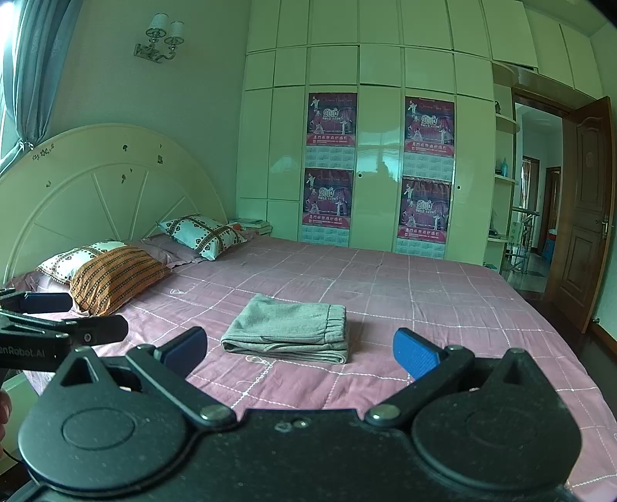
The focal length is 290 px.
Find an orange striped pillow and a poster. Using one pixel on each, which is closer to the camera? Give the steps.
Orange striped pillow: at (112, 277), depth ≈ 72.5 cm
Poster: at (326, 201), depth ≈ 210.1 cm
Depths: 72.5 < 210.1
Closer: orange striped pillow
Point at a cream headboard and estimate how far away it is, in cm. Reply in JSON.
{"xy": [99, 182], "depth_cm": 101.4}
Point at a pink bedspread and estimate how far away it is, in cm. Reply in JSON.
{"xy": [450, 302], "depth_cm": 89.3}
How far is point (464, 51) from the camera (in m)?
1.444
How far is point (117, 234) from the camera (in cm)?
117.2
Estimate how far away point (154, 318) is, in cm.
69.4
